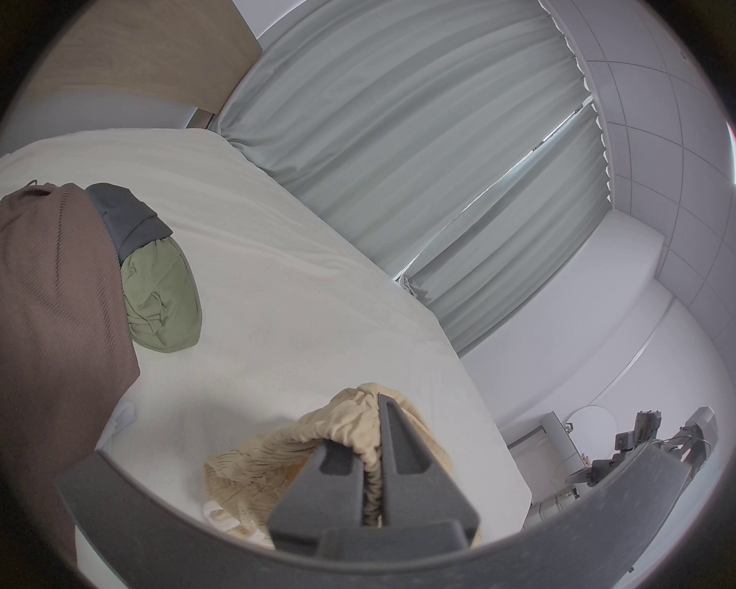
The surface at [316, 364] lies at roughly 31.7 cm from the camera.
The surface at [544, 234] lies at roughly 133.0 cm from the camera.
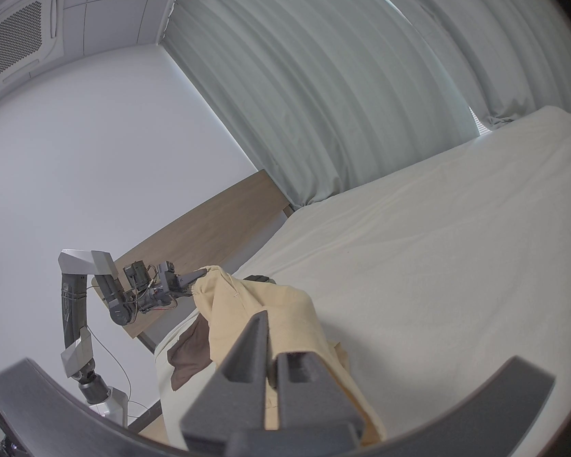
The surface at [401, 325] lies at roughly 26.2 cm from the camera.
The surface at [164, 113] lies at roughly 108.1 cm from the camera.
